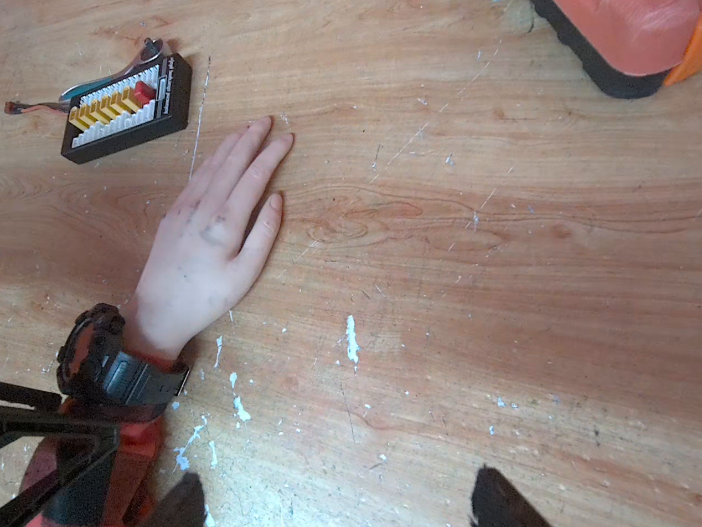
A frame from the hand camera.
Would a 4 inches slot accommodate the black connector board at column 115, row 131 widthwise? Reply YES or NO.
=> YES
So how far away from us is the watch in this picture?
=> Approximately 8.9 inches
